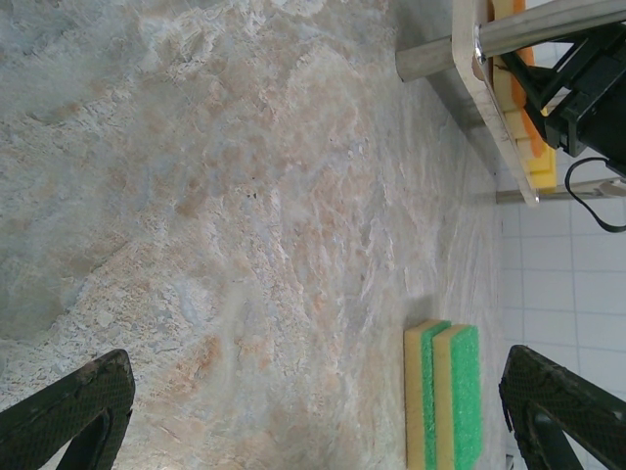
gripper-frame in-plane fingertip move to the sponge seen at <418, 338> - Right by 8.4 cm, down by 14.2 cm.
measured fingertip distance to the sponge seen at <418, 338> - 23.5 cm.
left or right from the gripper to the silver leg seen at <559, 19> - Right.
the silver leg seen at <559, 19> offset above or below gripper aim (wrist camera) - Up by 8.6 cm.
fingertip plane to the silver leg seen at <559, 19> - 23.0 cm.
